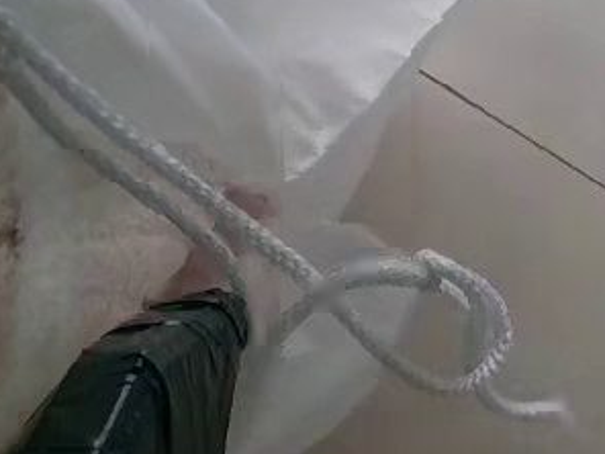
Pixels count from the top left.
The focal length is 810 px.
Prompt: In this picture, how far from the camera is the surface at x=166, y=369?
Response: 3.0 in.

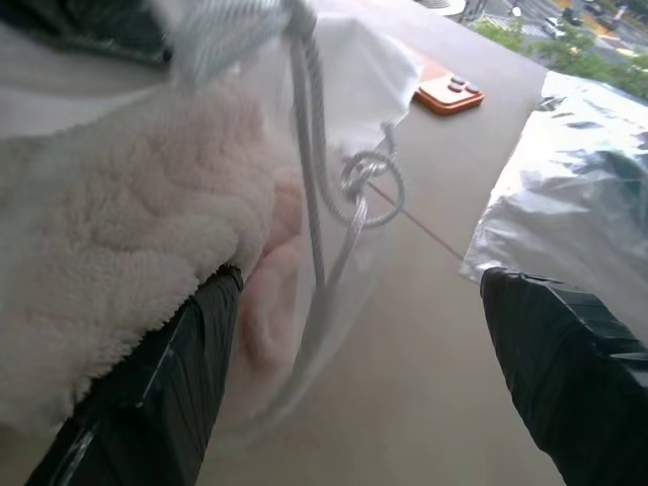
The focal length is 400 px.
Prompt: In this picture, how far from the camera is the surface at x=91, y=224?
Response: 2.5 in.

